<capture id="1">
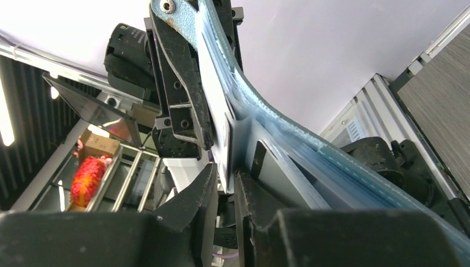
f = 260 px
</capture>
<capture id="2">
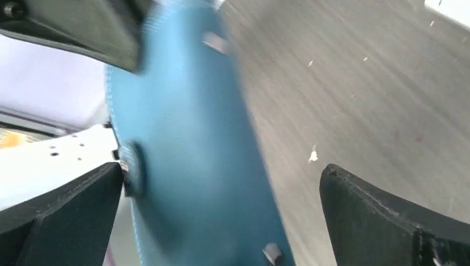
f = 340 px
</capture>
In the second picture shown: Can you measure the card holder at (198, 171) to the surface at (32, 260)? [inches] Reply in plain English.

Around 2.1in.

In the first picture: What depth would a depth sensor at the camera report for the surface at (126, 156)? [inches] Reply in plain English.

165.9in or so.

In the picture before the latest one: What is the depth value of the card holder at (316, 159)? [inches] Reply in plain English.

About 3.4in.

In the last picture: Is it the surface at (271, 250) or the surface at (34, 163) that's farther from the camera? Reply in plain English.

Farther: the surface at (34, 163)

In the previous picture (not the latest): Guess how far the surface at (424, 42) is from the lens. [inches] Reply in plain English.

About 22.5in.

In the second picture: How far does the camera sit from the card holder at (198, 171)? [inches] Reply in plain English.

That's 4.5in.

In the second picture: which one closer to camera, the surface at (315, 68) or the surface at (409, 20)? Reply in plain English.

The surface at (409, 20) is closest.

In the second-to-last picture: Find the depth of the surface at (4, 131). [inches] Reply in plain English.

I'd say 103.6in.

